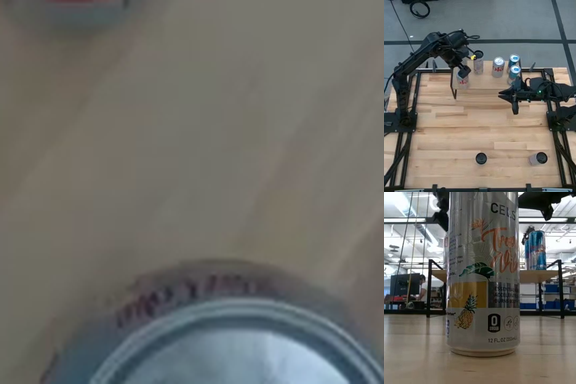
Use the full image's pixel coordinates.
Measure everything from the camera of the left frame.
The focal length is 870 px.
the point at (x=284, y=156) z-depth (metres) ... 0.26
the point at (x=305, y=99) range from camera (metres) ... 0.26
depth of the point at (x=99, y=233) (metres) ... 0.25
the point at (x=235, y=323) depth (metres) ... 0.13
viewer distance to the point at (x=190, y=65) (metres) ... 0.26
distance camera to the point at (x=206, y=113) (metres) ... 0.25
the point at (x=294, y=369) depth from viewpoint (metres) ... 0.13
real distance the point at (x=305, y=99) to the point at (x=206, y=113) (metres) ... 0.03
